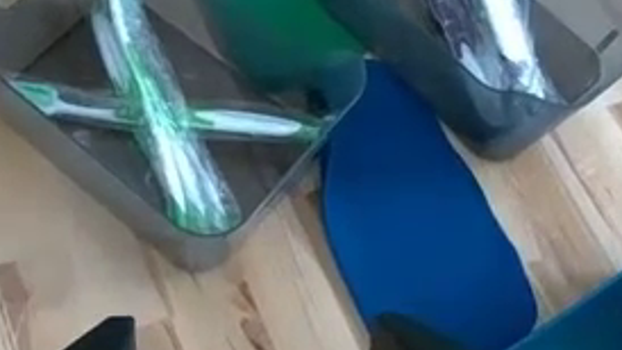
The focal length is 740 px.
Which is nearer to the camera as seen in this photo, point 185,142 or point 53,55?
point 185,142

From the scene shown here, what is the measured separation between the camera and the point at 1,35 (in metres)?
0.410

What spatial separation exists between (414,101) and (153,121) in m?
0.174

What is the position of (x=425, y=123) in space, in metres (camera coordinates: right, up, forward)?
(0.069, 0.032, 0.483)

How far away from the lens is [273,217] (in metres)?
0.442

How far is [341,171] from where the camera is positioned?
1.503 feet

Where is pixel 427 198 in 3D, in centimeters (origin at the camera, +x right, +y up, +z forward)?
(6.8, -1.5, 46.1)

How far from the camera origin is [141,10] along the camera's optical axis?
43.9 cm

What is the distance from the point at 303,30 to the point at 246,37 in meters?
0.056

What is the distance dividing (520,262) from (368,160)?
0.351 ft

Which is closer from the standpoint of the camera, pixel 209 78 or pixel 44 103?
pixel 44 103

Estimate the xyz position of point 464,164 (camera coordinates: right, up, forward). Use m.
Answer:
(0.092, 0.006, 0.475)

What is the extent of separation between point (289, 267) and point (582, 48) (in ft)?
0.840

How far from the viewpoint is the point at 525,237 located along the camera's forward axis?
46.6 centimetres

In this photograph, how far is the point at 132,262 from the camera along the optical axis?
41.3 cm

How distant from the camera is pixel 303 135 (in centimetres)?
42.9

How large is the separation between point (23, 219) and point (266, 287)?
0.147 m

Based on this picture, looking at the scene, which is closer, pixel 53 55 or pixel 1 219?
pixel 1 219

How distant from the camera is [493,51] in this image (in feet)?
1.421

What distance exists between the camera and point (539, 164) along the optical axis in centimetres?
49.0
